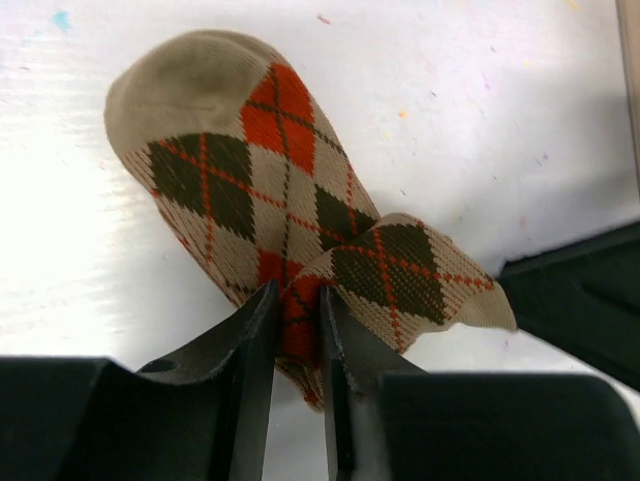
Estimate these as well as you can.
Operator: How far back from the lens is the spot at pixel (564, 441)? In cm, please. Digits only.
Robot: 3
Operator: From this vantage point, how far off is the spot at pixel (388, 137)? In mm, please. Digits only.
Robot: 194
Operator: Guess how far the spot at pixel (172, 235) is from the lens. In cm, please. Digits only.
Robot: 16
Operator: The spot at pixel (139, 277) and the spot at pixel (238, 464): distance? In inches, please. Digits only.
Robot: 4
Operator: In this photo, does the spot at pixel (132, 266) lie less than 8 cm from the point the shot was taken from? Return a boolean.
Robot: False
